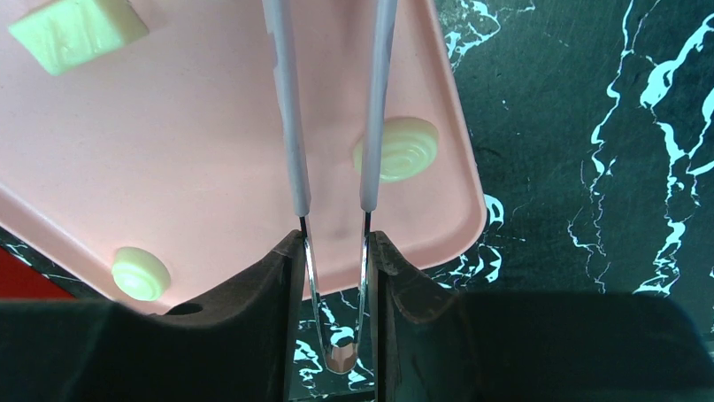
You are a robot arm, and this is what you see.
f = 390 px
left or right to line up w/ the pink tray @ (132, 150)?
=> left
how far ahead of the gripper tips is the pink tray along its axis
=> 44 mm
